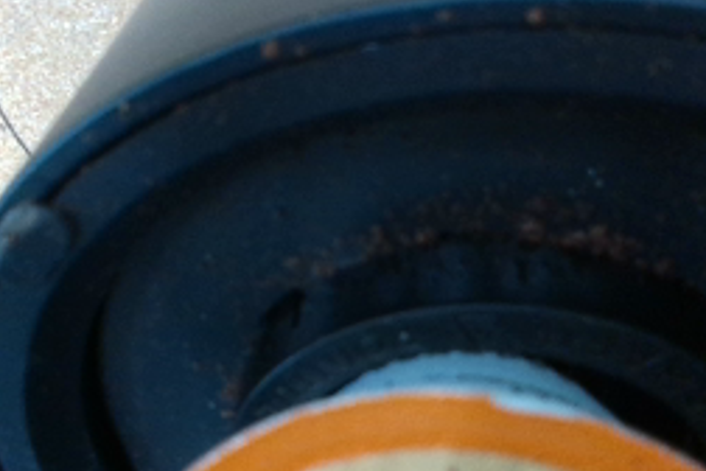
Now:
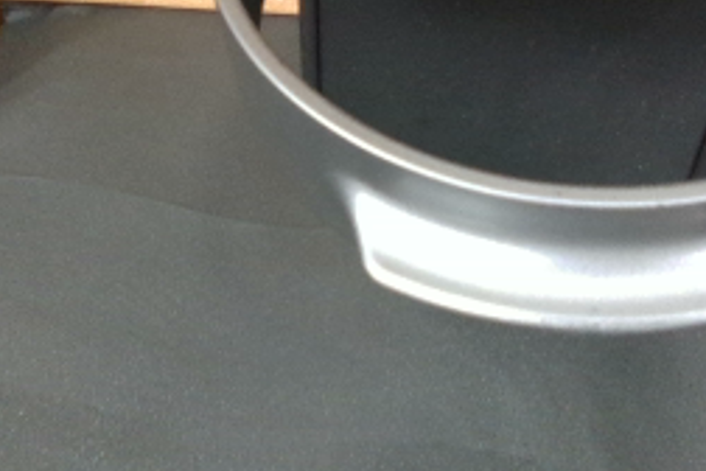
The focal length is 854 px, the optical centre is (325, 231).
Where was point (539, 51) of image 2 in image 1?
out of view
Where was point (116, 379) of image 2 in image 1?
out of view
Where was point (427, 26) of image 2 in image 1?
out of view
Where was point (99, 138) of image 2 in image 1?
out of view
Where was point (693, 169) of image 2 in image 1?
out of view
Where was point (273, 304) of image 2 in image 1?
out of view
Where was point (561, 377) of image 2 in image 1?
out of view
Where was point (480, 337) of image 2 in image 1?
out of view
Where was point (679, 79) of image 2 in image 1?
out of view
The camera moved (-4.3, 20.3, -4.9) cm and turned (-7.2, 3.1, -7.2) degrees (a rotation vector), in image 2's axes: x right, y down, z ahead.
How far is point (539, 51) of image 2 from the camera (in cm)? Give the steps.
In image 1: out of view, so can't triangulate
Depth by eye ≈ 23.1 cm
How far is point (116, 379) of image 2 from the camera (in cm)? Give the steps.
In image 1: out of view, so can't triangulate
Depth by eye ≈ 37.2 cm
